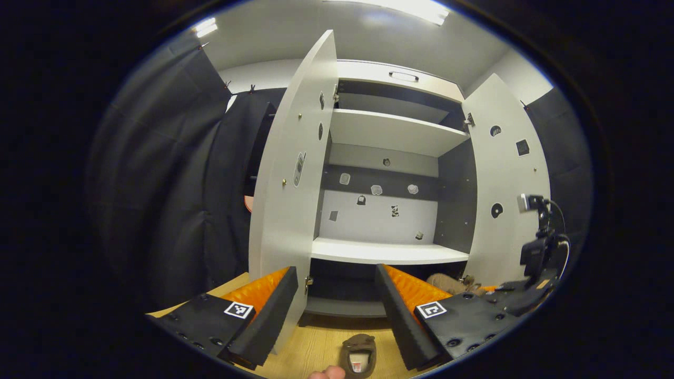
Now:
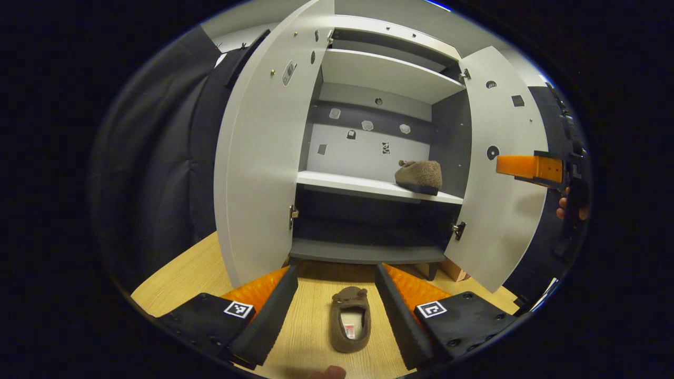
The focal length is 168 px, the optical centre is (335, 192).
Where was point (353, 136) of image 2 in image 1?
[362, 201]
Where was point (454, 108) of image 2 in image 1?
[460, 161]
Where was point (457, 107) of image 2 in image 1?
[463, 160]
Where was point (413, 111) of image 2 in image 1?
[420, 168]
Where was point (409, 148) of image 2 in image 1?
[418, 208]
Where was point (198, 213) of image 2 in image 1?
[213, 260]
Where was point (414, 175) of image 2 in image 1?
moved
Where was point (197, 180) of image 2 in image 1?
[210, 231]
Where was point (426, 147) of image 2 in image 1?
[434, 204]
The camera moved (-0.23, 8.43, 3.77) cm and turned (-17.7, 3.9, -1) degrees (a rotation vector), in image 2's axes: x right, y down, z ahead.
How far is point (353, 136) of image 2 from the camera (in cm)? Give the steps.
Match in image 1: (362, 201)
Lens distortion: too large to triangulate
Depth by eye ~ 66.7 cm
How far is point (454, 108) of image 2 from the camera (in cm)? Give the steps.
Match in image 1: (460, 161)
Lens distortion: too large to triangulate
Depth by eye ~ 45.6 cm
